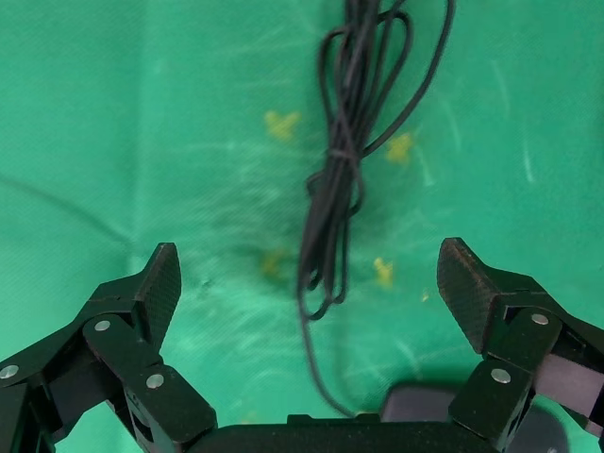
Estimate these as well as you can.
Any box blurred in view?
Nope.
